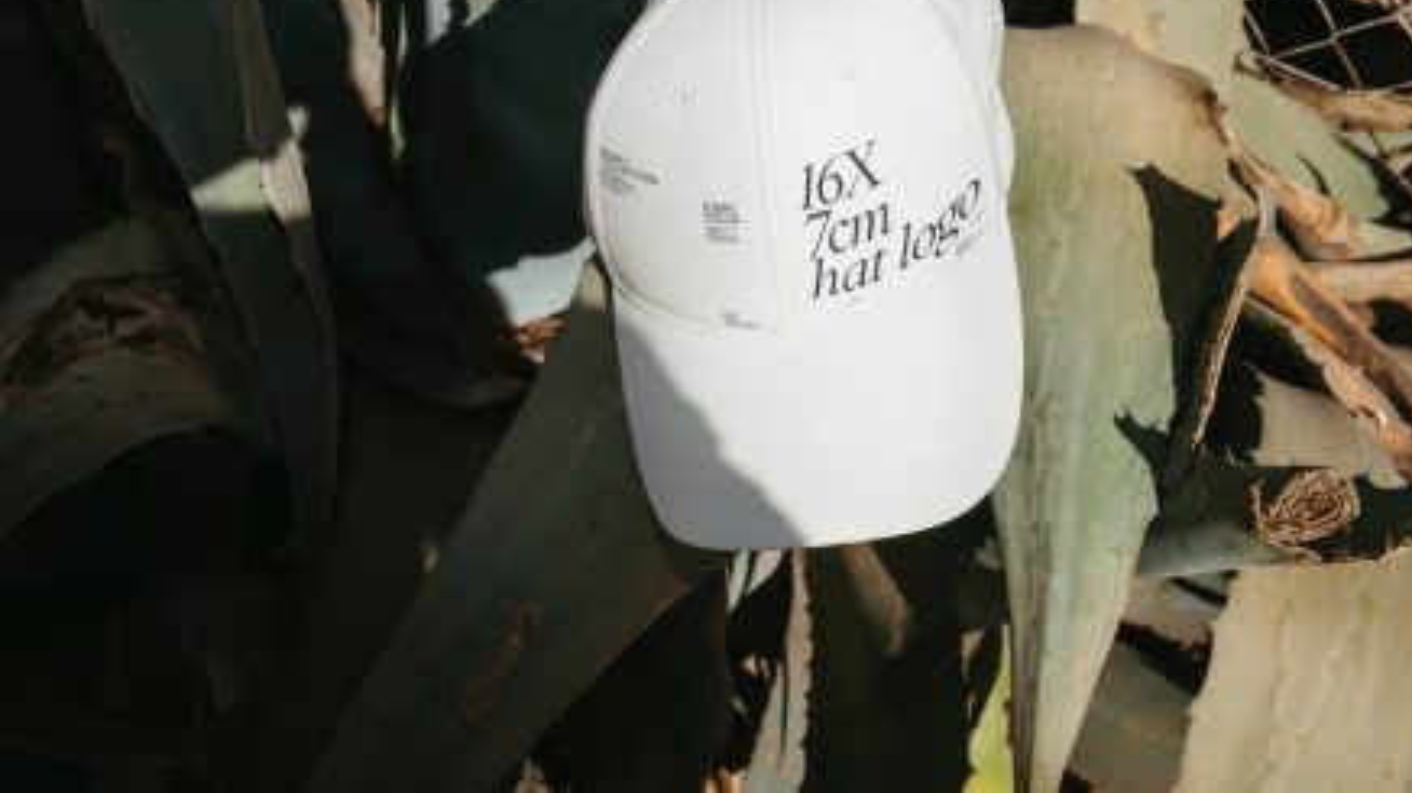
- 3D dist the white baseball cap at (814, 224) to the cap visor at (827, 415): 9 cm
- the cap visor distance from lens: 129 cm
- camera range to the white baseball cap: 125 cm
